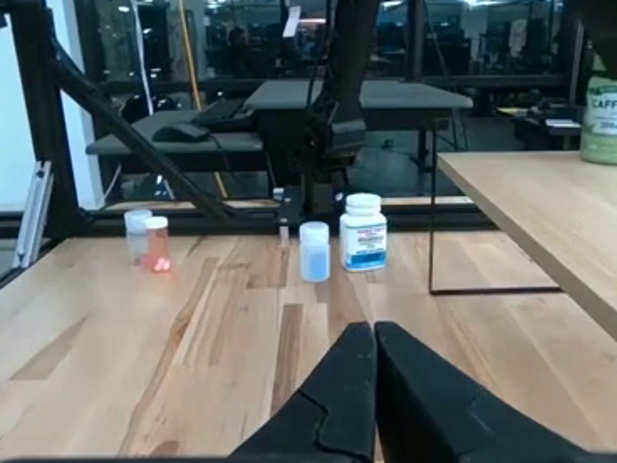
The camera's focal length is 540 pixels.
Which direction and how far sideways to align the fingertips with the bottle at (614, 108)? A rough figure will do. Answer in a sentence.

The left/right displacement of the bottle at (614, 108) relative to the tool tip is 23 cm to the right.

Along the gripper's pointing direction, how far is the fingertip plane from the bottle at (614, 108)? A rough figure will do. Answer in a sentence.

The along-axis distance from the fingertips to the bottle at (614, 108) works out to 36 cm.

